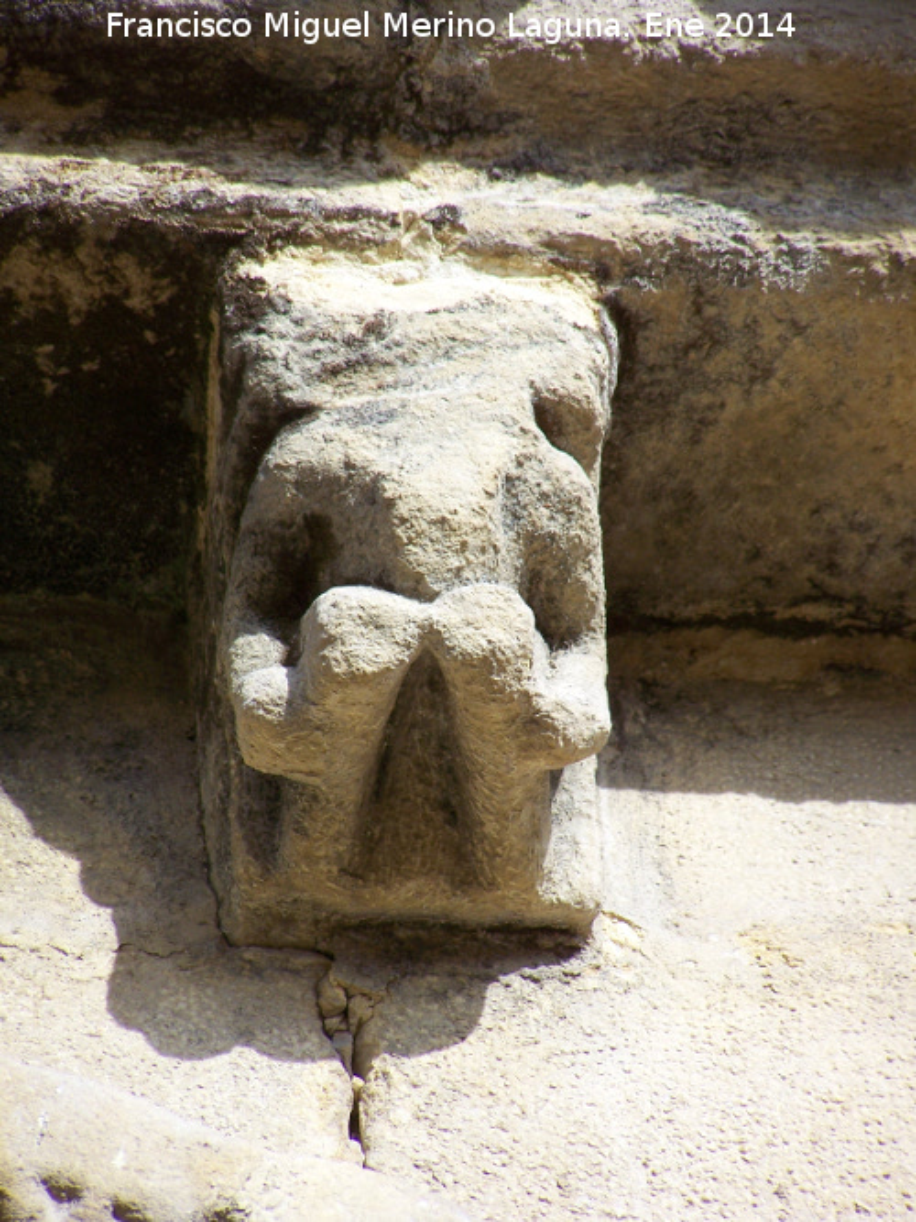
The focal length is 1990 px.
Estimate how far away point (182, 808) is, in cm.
116.7
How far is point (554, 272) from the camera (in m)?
1.17
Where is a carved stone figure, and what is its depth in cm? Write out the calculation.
Location: (409, 598)
Endpoints: (403, 916), (414, 268)
Size in pixels = √((414 - 403)² + (916 - 268)²) = 648 px
True size ≈ 35.0 cm
Depth = focal length · true size / size in pixels = 1990 · 35.0 / 648 = 107.5 cm
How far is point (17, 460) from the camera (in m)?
1.20
